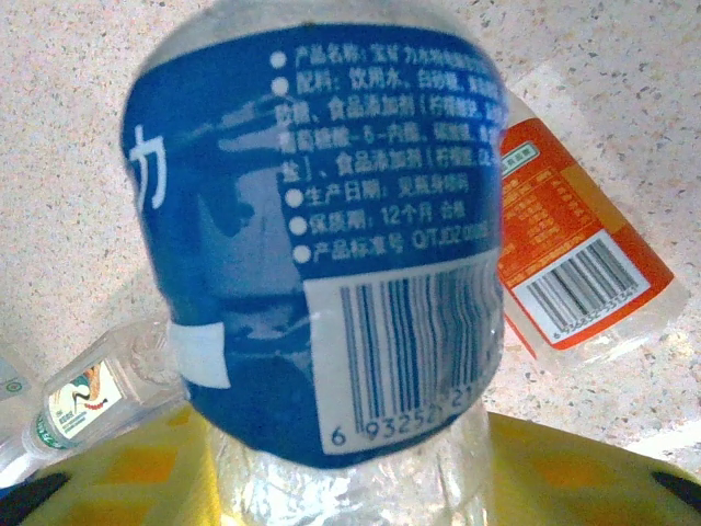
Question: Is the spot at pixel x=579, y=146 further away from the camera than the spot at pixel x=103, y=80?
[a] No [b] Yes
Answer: a

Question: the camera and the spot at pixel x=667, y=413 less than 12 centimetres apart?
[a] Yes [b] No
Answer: b

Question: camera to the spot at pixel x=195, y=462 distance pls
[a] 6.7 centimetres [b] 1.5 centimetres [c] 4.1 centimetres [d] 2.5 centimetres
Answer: a

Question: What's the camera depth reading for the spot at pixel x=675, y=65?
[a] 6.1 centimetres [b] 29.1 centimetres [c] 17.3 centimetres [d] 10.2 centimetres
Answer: c

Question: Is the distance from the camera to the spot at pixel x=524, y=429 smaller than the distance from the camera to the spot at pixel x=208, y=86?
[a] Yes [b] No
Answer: b

